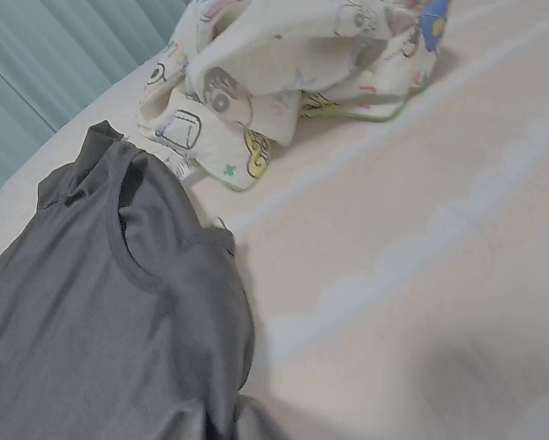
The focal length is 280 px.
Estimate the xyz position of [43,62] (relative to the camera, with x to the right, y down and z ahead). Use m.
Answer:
(-1.135, -0.882, 1.045)

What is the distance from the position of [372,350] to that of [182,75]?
0.187m

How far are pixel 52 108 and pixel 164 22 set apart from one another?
76.5 centimetres

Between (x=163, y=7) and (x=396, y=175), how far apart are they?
1632 mm

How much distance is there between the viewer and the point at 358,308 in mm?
102

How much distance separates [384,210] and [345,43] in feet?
0.345

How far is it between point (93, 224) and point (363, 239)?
0.205 m

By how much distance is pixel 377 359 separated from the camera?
0.287ft

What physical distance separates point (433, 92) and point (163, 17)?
61.91 inches

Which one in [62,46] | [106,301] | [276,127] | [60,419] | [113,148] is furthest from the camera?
[62,46]

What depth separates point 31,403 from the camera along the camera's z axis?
0.106 meters

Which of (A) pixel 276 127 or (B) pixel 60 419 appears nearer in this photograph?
(B) pixel 60 419

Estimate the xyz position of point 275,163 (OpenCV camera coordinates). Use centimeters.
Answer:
(0.1, -3.7, 18.7)

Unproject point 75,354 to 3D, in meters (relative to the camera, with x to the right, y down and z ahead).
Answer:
(-0.114, 0.077, 0.123)

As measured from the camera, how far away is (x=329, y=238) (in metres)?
0.129

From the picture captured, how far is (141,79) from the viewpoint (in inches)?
27.67

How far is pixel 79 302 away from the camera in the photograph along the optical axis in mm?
150

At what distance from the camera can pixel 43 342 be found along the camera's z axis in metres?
0.137

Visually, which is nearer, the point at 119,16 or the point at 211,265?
the point at 211,265

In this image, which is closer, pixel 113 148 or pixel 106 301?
pixel 106 301

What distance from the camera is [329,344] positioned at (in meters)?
0.097

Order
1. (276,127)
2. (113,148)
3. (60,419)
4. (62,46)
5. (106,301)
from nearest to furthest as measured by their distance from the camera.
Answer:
(60,419) → (106,301) → (276,127) → (113,148) → (62,46)

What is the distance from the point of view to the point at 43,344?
0.136 meters
